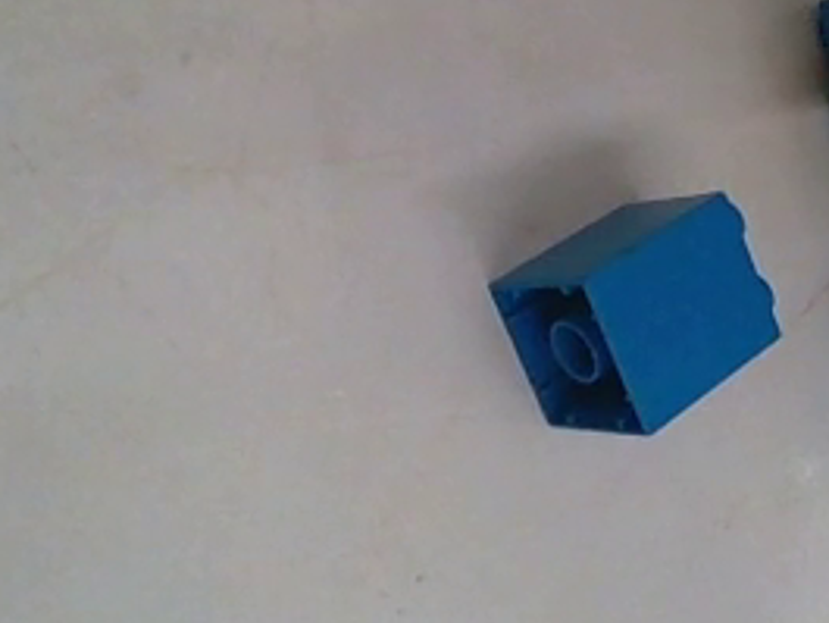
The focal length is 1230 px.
Query: Looking at the gripper camera image, is the lego seen at (633, 317) narrower than 11 cm?
Result: Yes.
Query: Which way, right or left, should the lego seen at (633, 317) be shifted to be centred horizontally in the image?
Result: Left.
